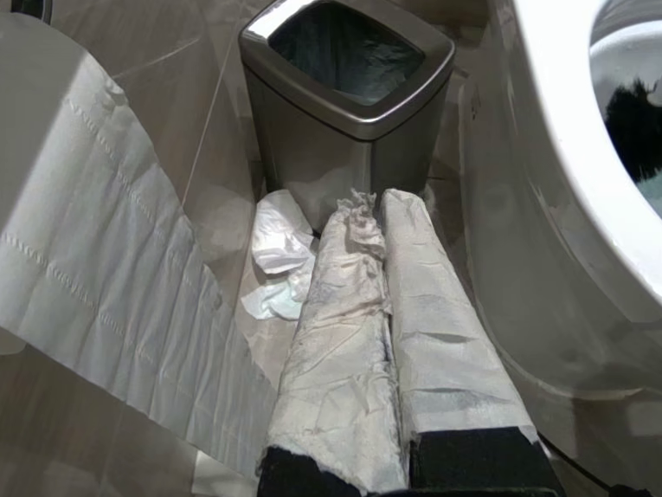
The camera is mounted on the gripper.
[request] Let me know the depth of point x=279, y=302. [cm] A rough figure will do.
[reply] 84 cm
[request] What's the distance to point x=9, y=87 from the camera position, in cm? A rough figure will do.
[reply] 19 cm
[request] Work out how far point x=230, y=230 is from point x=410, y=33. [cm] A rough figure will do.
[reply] 35 cm
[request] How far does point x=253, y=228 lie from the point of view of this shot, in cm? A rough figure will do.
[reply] 88 cm
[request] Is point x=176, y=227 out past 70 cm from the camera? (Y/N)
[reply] N
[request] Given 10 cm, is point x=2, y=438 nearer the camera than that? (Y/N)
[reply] N
